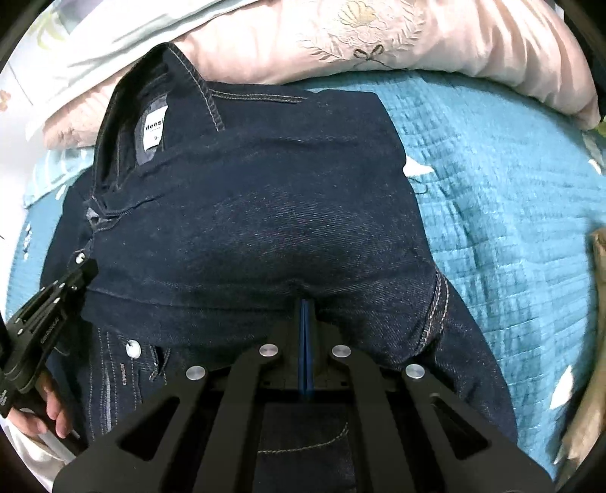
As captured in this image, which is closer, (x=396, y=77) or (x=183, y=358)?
(x=183, y=358)

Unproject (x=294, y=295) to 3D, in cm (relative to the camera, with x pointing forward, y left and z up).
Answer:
(12.5, 0.4, -2.5)

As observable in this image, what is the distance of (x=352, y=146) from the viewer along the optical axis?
157 millimetres

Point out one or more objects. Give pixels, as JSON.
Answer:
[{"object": "teal bedspread", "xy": [511, 189]}]

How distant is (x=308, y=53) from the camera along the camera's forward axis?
17.7 centimetres

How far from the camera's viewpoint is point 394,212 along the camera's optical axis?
129 millimetres

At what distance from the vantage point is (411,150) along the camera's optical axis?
16.5cm

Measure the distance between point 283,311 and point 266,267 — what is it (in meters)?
0.026

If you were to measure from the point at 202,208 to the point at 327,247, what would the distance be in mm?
90

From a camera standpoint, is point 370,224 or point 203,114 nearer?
point 370,224

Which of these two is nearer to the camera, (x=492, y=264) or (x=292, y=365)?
(x=292, y=365)

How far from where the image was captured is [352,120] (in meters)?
0.166

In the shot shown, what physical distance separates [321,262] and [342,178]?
60 millimetres

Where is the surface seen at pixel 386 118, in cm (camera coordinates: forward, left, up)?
(16.6, -7.1, 10.9)

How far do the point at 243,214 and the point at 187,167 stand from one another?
7.8cm

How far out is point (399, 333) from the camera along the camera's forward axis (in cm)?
10.4

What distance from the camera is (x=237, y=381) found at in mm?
62

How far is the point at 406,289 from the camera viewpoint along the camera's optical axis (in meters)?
0.110
